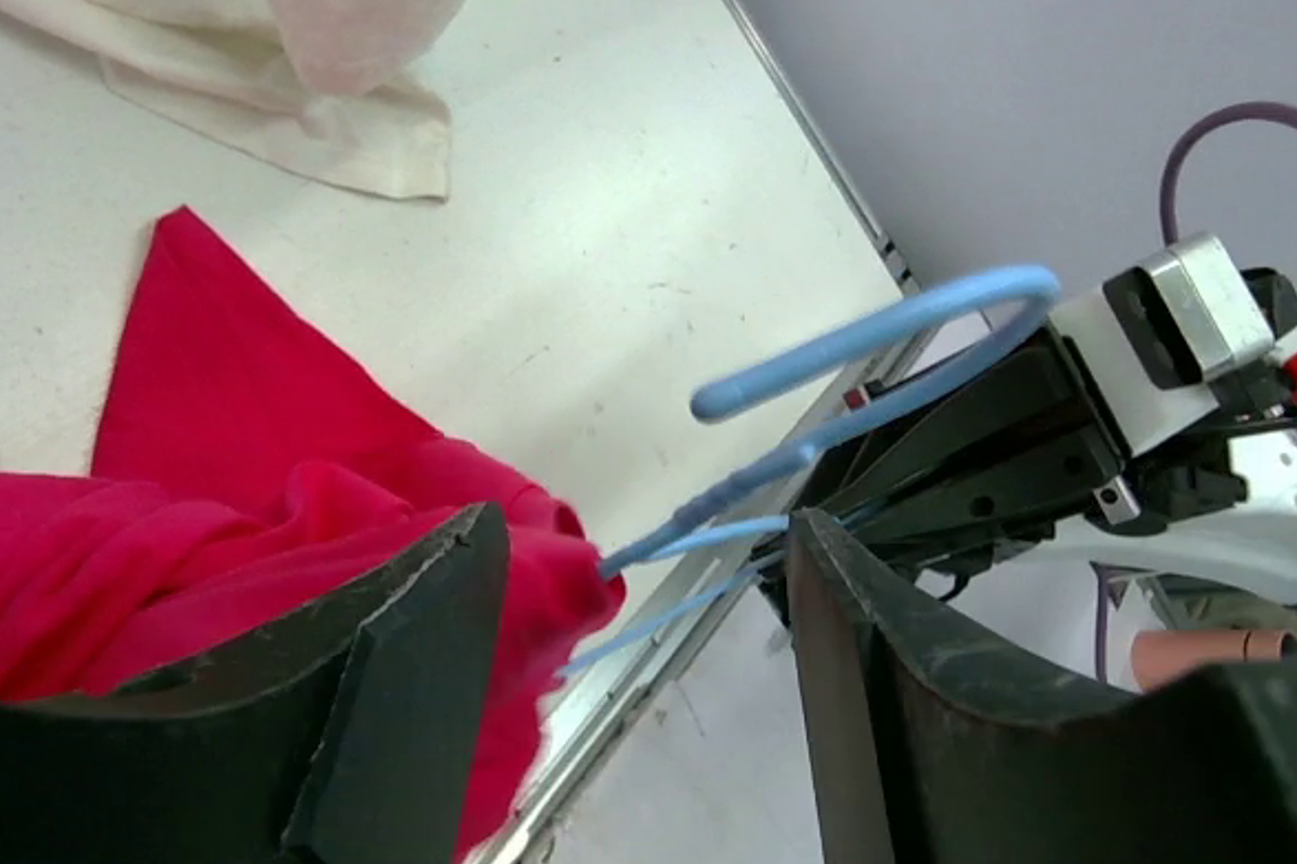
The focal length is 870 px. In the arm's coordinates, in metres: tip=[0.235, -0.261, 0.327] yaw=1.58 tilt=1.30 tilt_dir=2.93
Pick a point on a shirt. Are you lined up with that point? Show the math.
Shirt: at (228, 462)
Spot straight below the gripper: (231, 647)
Error right in the image ≈ -0.015 m
Error up in the image ≈ 0.081 m
Image right, in the arm's axes = (cos(yaw), sin(yaw)) = (cos(1.58), sin(1.58)) = (-0.009, 1.000)
Image up, in the arm's axes = (-sin(yaw), cos(yaw)) = (-1.000, -0.009)
Move = error right · image right + error up · image up = -0.015 · (-0.009, 1.000) + 0.081 · (-1.000, -0.009) = (-0.081, -0.016) m
Goal = tip + move = (0.235, -0.261) + (-0.081, -0.016) = (0.154, -0.277) m
Length of the move = √((-0.081)² + (-0.016)²) = 0.083 m
Lined up (within 0.02 m)? 0.083 ≥ 0.02, so no
